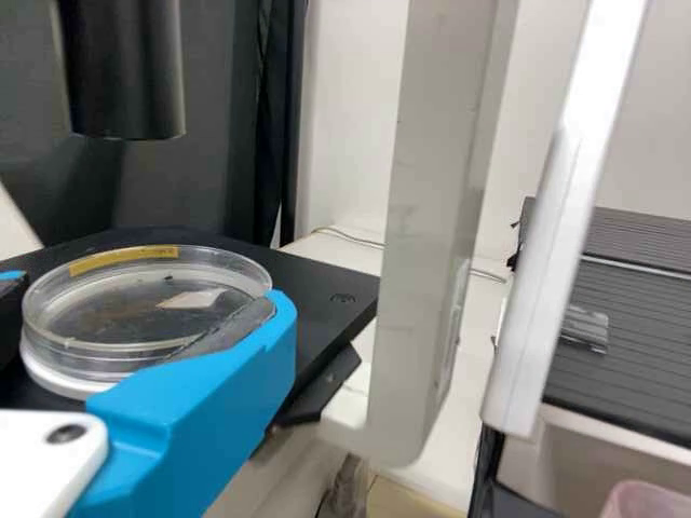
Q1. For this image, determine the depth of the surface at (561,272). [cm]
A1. 16.1

